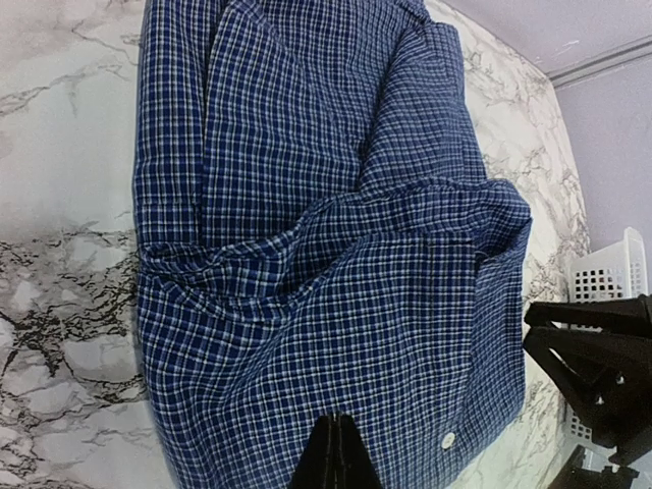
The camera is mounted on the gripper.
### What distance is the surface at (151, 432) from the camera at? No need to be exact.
It's about 14 cm away.

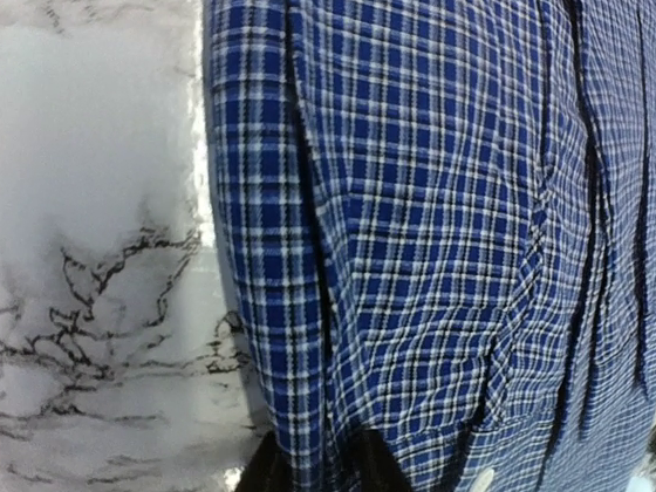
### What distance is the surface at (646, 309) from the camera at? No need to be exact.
It's about 16 cm away.

